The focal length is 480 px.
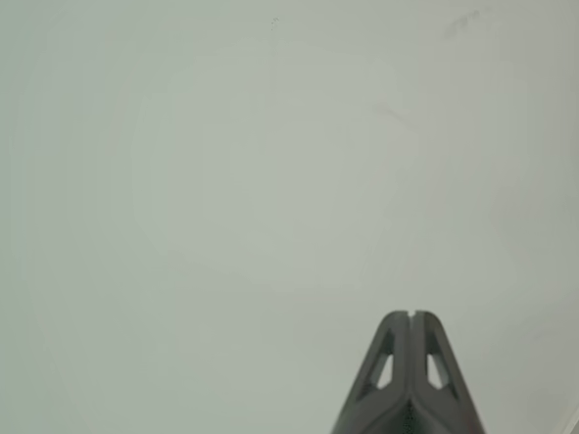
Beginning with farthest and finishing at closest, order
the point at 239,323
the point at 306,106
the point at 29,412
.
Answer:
the point at 29,412 > the point at 239,323 > the point at 306,106

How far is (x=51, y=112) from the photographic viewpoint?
611 millimetres

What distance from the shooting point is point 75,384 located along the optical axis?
2.534 ft

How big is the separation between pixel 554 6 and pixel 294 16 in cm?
26.0

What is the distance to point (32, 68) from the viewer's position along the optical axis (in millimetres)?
595

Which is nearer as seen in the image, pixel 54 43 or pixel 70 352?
pixel 54 43

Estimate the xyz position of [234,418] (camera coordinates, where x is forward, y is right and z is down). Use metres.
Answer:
(0.755, -0.090, 0.313)

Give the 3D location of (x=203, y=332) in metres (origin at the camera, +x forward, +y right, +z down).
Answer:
(0.696, -0.119, 0.160)

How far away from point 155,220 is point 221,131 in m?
0.144

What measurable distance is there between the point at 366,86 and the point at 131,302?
0.417 meters

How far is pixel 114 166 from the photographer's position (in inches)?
24.52

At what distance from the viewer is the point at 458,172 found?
54.6 centimetres

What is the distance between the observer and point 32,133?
625mm

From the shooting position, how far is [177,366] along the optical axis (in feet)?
2.389

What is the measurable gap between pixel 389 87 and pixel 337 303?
0.919 feet

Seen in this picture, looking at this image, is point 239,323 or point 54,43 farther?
point 239,323

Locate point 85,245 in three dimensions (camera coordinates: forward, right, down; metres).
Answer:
(0.671, -0.246, 0.039)

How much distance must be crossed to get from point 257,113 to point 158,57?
0.108 m

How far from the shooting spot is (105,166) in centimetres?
62.5

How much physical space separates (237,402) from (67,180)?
1.222ft

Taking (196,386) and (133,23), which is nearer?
(133,23)

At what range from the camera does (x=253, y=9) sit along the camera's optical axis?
1.732ft

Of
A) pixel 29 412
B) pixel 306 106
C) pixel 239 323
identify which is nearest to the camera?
pixel 306 106
